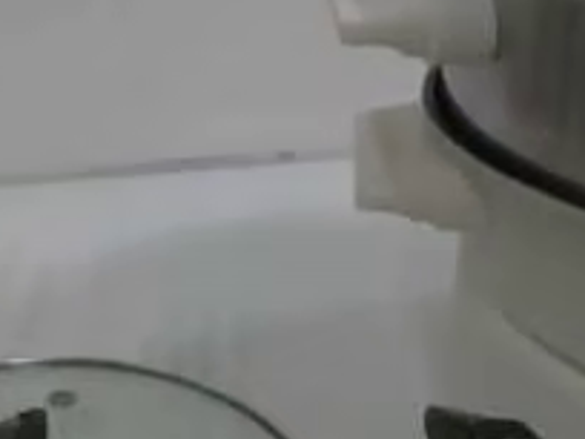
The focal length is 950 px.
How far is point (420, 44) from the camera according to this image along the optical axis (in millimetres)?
280

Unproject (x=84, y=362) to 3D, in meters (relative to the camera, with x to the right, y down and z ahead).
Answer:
(-0.101, 0.069, 0.451)

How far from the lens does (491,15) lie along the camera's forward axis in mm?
274

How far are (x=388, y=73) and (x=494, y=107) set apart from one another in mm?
384

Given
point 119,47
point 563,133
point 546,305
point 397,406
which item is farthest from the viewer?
point 119,47

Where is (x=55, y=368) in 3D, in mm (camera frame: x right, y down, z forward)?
(-114, 72, 445)

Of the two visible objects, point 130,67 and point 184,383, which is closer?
point 184,383

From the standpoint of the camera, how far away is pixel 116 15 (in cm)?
63.6

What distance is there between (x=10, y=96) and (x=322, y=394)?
13.76 inches

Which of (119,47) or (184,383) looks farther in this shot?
(119,47)

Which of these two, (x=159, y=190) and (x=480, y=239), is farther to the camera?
(x=159, y=190)

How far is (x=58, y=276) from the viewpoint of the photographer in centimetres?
54.5

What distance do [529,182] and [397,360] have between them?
200mm

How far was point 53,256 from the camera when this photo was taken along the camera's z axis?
0.568 meters

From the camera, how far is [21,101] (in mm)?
656

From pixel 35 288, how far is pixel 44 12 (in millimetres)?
208

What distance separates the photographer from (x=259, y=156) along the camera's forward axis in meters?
0.686

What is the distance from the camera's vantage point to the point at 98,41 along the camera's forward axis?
25.31 inches

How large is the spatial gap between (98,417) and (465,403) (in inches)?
6.26

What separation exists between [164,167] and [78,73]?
92mm

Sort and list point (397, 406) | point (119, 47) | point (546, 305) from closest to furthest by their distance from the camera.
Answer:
1. point (546, 305)
2. point (397, 406)
3. point (119, 47)

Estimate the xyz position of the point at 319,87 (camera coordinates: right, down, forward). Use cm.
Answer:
(1.7, -9.3, 66.8)

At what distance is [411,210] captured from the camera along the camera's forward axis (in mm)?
317
